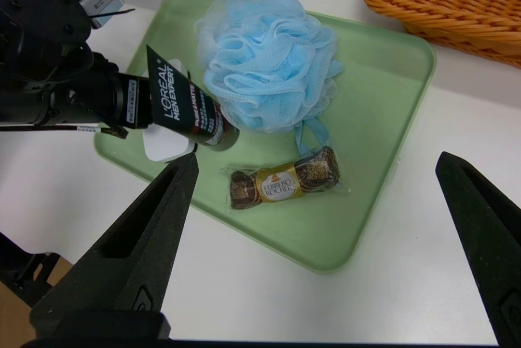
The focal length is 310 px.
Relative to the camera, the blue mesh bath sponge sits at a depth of 0.27 m.
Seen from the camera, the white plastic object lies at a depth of 0.37 m.
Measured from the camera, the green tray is 0.34 m away.
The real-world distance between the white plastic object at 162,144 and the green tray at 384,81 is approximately 0.26 m.
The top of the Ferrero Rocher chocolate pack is 0.04 m above the tabletop.
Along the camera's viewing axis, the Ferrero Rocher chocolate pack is 0.31 m out.
